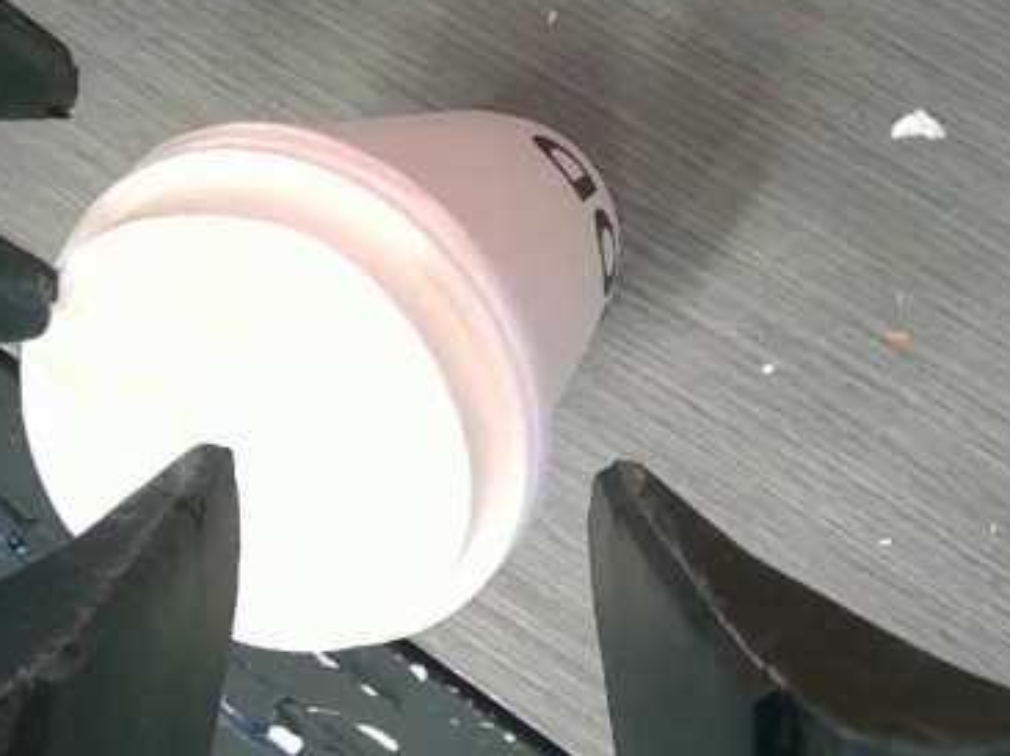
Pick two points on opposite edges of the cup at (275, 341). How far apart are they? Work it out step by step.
Physical size: about 8.1 cm
Endpoints: (59, 262), (547, 441)
Apparent size = sqrt((547 - 59)^2 + (441 - 262)^2) = 520 px
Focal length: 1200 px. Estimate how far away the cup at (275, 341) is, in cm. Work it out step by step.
Distance from the camera = focal length * physical size / apparent size = 1200 * 8.1 / 520 = 18.7 cm
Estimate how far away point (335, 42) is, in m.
0.296
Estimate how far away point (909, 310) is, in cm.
26.2
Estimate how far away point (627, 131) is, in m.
0.274
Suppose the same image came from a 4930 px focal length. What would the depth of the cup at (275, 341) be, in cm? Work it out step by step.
Distance from the camera = focal length * physical size / apparent size = 4930 * 8.1 / 520 = 76.8 cm
